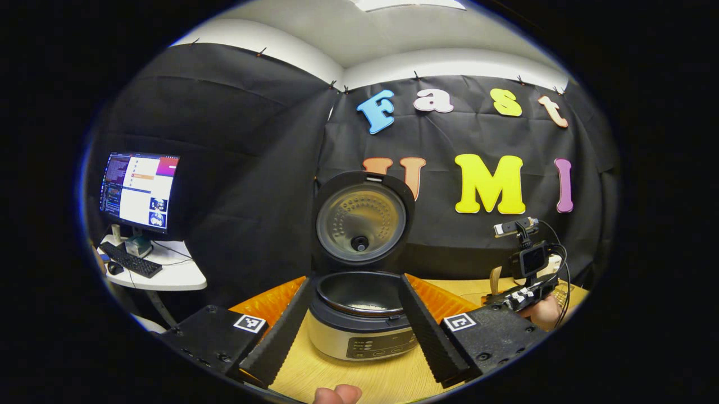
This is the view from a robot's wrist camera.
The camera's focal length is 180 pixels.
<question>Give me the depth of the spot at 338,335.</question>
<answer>17 centimetres</answer>
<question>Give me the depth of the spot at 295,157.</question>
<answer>89 centimetres</answer>
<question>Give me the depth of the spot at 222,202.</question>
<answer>63 centimetres</answer>
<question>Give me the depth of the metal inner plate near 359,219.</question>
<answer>36 centimetres</answer>
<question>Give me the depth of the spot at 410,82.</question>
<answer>85 centimetres</answer>
